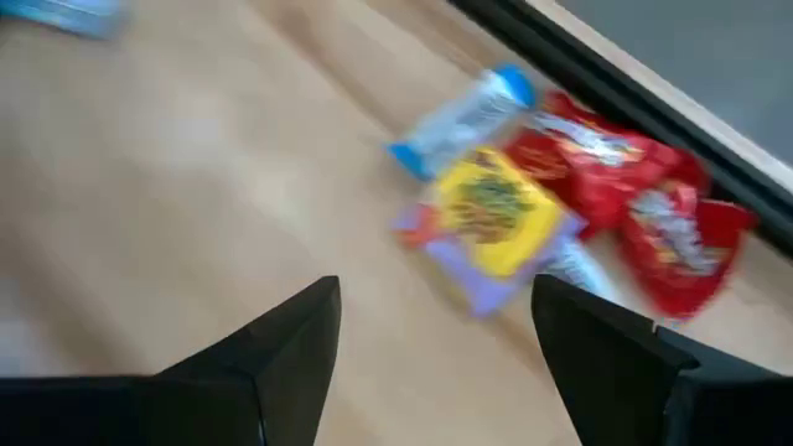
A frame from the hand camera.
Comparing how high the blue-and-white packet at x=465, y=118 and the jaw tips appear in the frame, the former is higher.
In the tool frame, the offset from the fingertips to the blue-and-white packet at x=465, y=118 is 2.5 cm right, 3.0 cm up and 14.9 cm forward.
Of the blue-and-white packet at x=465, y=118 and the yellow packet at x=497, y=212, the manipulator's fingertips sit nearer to the yellow packet.
